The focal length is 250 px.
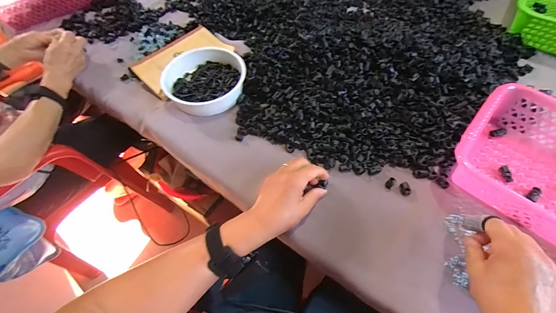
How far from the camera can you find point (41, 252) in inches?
23.88

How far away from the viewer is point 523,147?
0.435 meters

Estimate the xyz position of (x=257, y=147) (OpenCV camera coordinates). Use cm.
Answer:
(-3.8, -1.6, 45.3)

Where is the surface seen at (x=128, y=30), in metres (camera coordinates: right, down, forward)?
(-0.387, -0.327, 0.647)

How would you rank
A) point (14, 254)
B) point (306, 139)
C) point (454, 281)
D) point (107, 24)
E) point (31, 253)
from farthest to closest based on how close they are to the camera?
point (107, 24), point (31, 253), point (14, 254), point (306, 139), point (454, 281)

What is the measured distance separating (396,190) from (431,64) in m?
0.268

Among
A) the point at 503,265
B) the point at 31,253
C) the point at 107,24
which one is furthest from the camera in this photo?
the point at 107,24

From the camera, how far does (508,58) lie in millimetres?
521

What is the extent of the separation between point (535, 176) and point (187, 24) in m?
0.809

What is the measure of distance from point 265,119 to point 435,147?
0.298 m

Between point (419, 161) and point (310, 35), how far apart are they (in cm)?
32.2

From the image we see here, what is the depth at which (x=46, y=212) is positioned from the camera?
0.605m

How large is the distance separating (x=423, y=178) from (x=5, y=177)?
0.753 metres

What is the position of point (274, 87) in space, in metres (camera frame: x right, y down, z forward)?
(-0.007, -0.135, 0.492)

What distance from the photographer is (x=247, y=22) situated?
646 millimetres

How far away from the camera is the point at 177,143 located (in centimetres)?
47.1

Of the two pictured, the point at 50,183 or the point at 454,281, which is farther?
the point at 50,183

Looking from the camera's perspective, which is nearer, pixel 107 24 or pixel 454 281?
pixel 454 281

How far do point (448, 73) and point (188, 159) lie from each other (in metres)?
0.514

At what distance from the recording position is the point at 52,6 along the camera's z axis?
2.172ft

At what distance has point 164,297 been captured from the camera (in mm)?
297

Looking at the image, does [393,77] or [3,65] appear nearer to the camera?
[393,77]

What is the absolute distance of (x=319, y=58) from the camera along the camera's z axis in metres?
0.503
